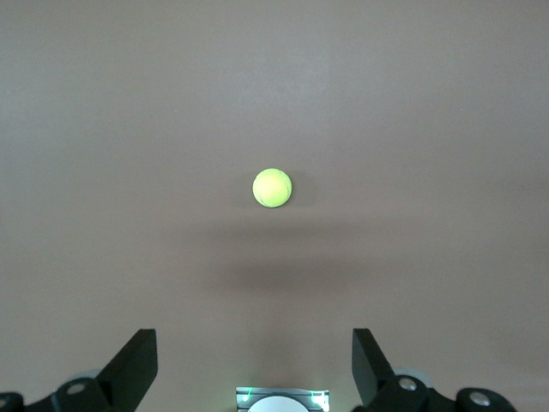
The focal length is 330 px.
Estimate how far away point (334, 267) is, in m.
0.62
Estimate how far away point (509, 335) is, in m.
0.63
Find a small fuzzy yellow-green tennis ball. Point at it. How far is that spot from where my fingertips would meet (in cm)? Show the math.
Where the fingertips would meet: pixel (256, 335), depth ≈ 16.4 cm
Small fuzzy yellow-green tennis ball: pixel (271, 188), depth ≈ 55.4 cm
Forward = object depth - fingertip depth = 55.4 - 16.4 = 39.0 cm
Right of the fingertips ≈ 0.1 cm
Down from the fingertips ≈ -9.8 cm
Total distance = sqrt(forward^2 + right^2 + down^2) = sqrt(39.0^2 + 0.1^2 + (-9.8)^2) = 40.2 cm
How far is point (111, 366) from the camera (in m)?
0.12
